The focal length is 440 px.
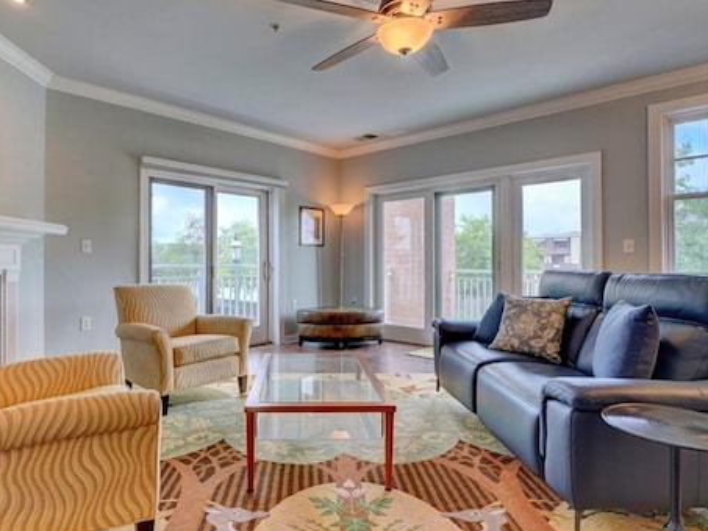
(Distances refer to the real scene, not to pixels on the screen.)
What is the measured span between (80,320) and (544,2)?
3.89m

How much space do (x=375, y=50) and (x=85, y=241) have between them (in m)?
2.85

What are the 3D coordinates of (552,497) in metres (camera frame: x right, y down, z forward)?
(0.86, 1.02, 2.05)

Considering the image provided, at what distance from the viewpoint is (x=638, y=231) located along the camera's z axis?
4018 mm

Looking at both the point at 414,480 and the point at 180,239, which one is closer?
the point at 414,480

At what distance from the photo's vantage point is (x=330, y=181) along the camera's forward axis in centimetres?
602

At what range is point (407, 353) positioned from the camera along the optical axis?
492 centimetres

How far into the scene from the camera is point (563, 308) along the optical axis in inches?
114

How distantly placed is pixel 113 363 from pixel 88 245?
2.03 meters

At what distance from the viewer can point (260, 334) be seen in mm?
5245

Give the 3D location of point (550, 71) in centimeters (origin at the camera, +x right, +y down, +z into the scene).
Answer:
(155, -157, 367)

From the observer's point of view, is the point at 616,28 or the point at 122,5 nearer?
the point at 122,5

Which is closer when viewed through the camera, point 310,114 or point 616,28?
point 616,28

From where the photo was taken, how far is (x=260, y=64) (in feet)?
10.7

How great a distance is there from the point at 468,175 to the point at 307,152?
2.06 meters

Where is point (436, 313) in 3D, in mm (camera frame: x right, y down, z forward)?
(949, 563, 5352)

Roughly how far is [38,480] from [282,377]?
1.47 metres

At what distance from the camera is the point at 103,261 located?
3676 millimetres

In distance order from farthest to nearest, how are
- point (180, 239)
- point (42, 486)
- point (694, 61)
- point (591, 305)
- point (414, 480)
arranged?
1. point (180, 239)
2. point (694, 61)
3. point (591, 305)
4. point (414, 480)
5. point (42, 486)

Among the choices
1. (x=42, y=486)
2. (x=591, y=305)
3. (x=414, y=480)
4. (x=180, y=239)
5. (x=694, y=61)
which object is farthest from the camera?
(x=180, y=239)

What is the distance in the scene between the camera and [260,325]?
206 inches

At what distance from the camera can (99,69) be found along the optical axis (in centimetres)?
322

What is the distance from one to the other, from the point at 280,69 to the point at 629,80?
2946 millimetres
